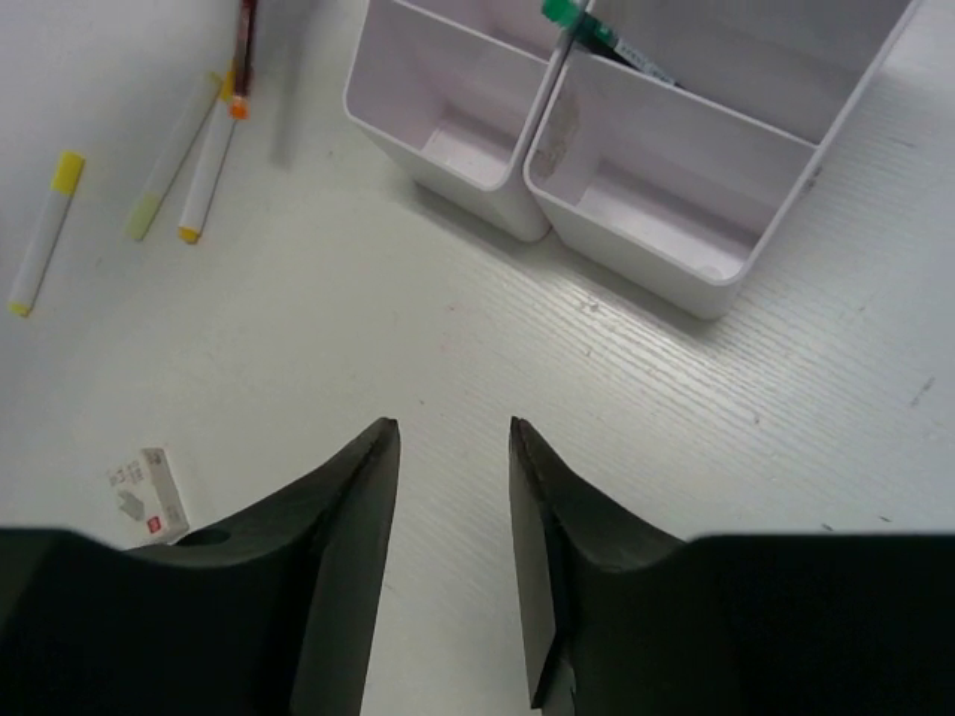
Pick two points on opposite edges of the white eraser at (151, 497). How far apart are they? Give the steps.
Actual span ≈ 3.5 cm
Edges: (118, 509), (174, 489)
Apparent span = sqrt((174 - 118)^2 + (509 - 489)^2) = 59 px
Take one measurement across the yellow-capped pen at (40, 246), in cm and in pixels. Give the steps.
Actual span ≈ 12.3 cm
Edges: (16, 314), (74, 154)
Apparent span = sqrt((74 - 16)^2 + (314 - 154)^2) = 170 px
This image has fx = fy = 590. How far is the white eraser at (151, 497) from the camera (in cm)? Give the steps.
Depth = focal length * actual span / apparent span = 590 * 3.5 / 59 = 35.0 cm
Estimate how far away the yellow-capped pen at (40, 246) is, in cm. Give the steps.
Depth = focal length * actual span / apparent span = 590 * 12.3 / 170 = 42.7 cm
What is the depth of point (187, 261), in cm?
37.7
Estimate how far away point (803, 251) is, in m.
0.263
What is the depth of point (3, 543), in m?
0.033
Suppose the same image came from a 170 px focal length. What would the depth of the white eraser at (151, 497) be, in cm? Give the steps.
Depth = focal length * actual span / apparent span = 170 * 3.5 / 59 = 10.1 cm
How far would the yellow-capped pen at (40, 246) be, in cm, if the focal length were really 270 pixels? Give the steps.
Depth = focal length * actual span / apparent span = 270 * 12.3 / 170 = 19.5 cm
